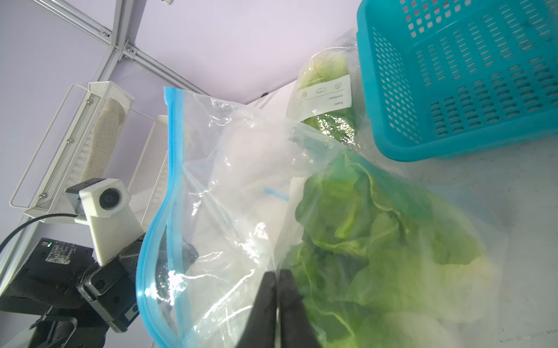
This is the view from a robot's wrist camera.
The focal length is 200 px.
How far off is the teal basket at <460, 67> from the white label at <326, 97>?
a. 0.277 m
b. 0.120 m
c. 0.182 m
c.
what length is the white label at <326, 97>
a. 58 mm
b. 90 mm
b.
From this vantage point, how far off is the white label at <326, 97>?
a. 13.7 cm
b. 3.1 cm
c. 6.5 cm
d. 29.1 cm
d.
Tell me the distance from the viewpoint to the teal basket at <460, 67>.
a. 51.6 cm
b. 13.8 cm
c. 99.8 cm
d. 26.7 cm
d.
